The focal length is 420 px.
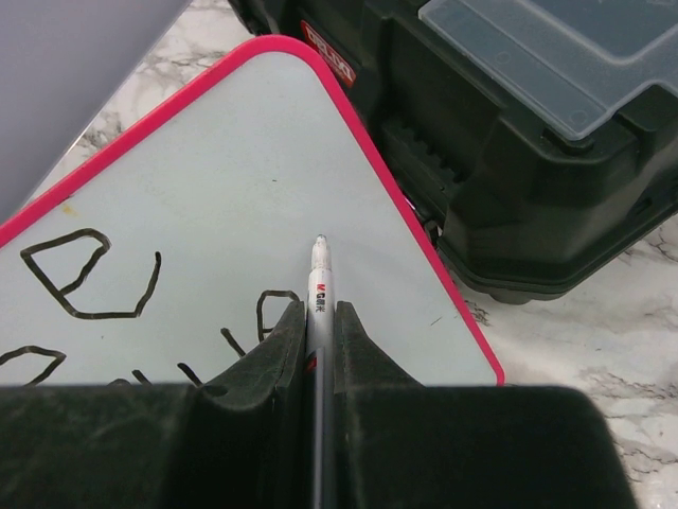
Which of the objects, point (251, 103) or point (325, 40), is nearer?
point (251, 103)

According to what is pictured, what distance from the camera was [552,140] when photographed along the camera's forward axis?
0.161m

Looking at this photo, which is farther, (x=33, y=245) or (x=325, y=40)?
(x=325, y=40)

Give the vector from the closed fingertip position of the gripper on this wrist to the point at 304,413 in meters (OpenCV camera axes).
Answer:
(-0.003, 0.018, -0.049)

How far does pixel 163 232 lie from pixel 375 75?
145mm

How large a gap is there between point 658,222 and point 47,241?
30.5cm

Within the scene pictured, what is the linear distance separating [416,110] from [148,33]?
555 millimetres

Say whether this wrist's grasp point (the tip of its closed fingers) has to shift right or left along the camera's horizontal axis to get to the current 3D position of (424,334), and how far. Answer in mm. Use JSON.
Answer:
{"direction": "right", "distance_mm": 55}

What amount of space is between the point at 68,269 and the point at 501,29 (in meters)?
0.215

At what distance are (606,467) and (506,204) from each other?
6.98 inches

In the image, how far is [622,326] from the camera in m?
0.315

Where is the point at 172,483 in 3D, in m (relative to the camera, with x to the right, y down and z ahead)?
(-0.015, 0.020, 0.037)

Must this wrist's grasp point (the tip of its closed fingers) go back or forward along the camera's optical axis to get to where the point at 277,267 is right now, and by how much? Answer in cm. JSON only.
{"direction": "forward", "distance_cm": 5.4}

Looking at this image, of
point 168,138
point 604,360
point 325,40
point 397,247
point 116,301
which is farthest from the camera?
point 604,360

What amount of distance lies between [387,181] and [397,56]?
7.0cm

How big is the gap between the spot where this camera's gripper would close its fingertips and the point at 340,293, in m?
0.068

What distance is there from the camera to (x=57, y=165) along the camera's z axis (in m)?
0.537

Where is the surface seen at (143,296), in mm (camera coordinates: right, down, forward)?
(-90, 18, 189)

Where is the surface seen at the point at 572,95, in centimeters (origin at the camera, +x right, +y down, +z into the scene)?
(9.2, -6.4, 16.3)

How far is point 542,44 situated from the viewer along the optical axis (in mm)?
175

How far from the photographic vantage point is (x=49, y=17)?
0.504 meters

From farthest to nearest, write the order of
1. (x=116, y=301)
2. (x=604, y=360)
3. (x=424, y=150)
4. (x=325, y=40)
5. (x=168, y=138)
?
(x=604, y=360) > (x=325, y=40) > (x=424, y=150) > (x=116, y=301) > (x=168, y=138)

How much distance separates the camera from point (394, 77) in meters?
0.232

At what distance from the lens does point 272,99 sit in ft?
0.555

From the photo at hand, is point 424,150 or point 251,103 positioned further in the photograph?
point 424,150

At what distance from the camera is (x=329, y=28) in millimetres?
268

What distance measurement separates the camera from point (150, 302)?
0.191 metres
